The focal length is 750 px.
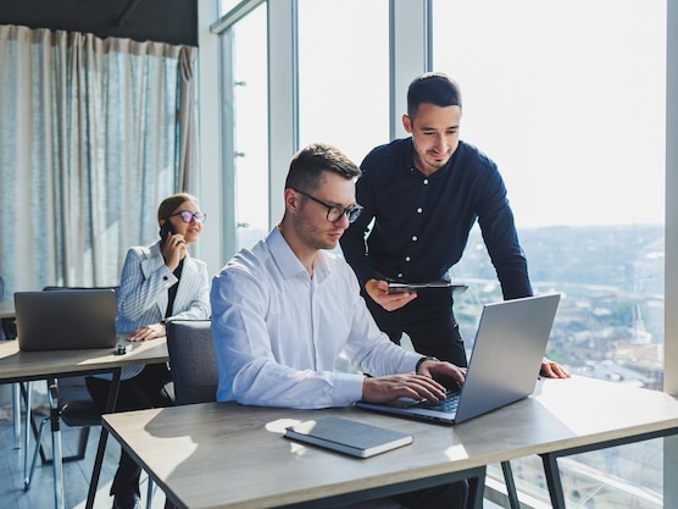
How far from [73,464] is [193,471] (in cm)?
305

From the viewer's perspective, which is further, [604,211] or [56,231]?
[56,231]

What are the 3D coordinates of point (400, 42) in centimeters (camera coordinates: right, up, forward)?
(27, 93, 330)

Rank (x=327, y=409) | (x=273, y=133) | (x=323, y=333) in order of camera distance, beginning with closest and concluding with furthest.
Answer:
(x=327, y=409)
(x=323, y=333)
(x=273, y=133)

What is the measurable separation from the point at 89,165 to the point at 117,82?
63 cm

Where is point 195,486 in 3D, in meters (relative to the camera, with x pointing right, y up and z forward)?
(-0.23, -0.37, 1.21)

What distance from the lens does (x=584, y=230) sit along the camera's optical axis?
253 cm

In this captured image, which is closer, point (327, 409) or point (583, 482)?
point (327, 409)

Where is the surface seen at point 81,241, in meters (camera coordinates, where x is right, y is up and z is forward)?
(-1.81, 0.09, 5.26)

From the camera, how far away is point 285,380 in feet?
5.75

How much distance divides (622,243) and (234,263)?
1235 millimetres

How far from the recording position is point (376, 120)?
3.64m

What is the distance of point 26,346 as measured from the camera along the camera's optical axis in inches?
113

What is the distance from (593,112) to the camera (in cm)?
248

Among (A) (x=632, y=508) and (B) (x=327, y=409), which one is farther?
(A) (x=632, y=508)

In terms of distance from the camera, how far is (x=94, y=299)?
290 centimetres

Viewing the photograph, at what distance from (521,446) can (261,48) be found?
13.2ft

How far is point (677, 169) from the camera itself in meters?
2.07

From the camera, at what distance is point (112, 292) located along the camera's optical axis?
2856mm

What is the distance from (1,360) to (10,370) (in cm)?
20

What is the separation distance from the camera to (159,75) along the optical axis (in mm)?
5492

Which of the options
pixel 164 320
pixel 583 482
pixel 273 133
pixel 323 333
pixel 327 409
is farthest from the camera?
pixel 273 133

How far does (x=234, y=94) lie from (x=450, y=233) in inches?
130
